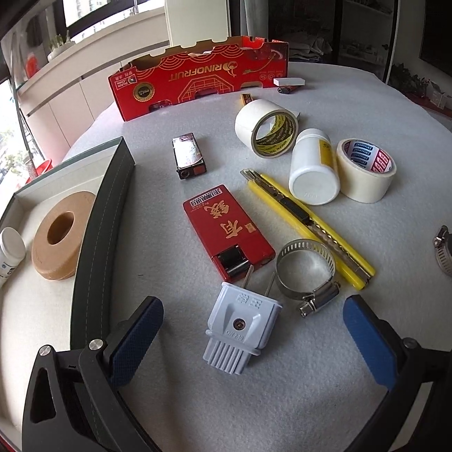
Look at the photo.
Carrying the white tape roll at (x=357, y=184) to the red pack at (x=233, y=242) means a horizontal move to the left in the frame.
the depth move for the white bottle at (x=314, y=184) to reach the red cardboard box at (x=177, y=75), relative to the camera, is farther
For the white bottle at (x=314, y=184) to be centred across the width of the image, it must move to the left.
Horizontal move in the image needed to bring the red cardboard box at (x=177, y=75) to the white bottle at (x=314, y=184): right.
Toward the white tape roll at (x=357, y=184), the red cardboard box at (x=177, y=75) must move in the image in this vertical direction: down.
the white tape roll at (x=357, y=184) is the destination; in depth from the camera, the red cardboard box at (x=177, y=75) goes closer
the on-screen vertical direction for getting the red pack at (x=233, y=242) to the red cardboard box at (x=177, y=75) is up
